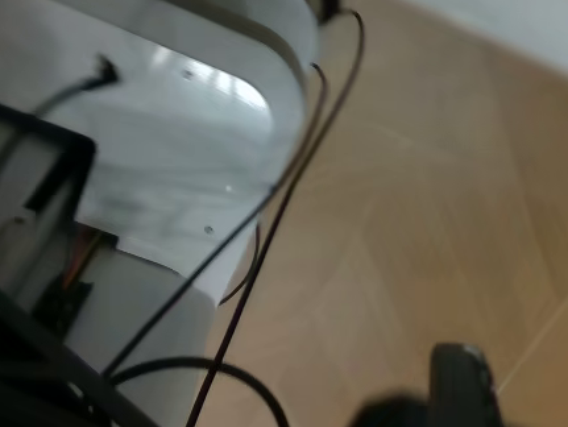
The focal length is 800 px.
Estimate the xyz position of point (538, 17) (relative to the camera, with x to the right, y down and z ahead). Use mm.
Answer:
(111, -86, 344)

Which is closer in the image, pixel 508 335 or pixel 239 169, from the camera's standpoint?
pixel 239 169

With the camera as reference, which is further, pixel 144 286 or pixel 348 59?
pixel 348 59

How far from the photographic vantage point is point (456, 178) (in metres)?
1.30

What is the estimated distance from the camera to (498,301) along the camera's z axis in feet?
4.72

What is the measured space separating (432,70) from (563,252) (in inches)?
16.46

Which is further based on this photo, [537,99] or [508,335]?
[508,335]

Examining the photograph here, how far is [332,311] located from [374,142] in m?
0.36

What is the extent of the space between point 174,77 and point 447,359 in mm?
312

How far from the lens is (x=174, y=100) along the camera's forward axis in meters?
0.41

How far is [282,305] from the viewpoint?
1475mm

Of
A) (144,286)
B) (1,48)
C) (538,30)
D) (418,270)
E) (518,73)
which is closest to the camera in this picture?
(538,30)

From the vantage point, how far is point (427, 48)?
118.1 cm

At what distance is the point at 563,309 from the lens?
143.7cm

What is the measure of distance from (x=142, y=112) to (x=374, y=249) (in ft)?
3.30

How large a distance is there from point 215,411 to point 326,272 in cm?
45.8

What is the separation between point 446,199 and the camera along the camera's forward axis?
1328 mm

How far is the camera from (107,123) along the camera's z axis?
42.9 centimetres

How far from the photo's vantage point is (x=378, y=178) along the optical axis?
1.31 metres

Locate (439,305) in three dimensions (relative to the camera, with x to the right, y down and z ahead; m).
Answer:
(0.283, 0.167, 1.454)

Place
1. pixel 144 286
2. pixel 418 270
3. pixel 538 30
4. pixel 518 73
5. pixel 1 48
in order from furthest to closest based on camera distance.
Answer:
pixel 418 270 → pixel 518 73 → pixel 144 286 → pixel 1 48 → pixel 538 30

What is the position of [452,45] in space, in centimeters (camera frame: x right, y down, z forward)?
(25.1, -25.1, 117.8)

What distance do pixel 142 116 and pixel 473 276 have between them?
108.1 cm
